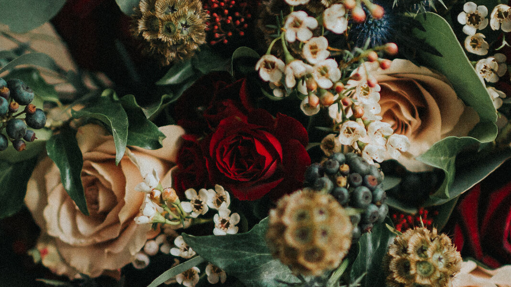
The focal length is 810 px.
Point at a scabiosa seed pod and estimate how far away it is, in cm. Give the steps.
Position in the image: (309, 231)
Edges: (277, 202), (340, 262)
Size in pixels = sqrt((340 - 277)**2 + (262 - 202)**2) = 87 px
Physical size ~ 3.5 cm
Depth = focal length * physical size / size in pixels = 810 * 3.5 / 87 = 32.6 cm
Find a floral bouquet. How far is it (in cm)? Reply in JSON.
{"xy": [281, 149], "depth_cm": 38.6}
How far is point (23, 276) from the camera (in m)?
0.464
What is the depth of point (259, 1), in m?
0.408
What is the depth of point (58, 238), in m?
0.405
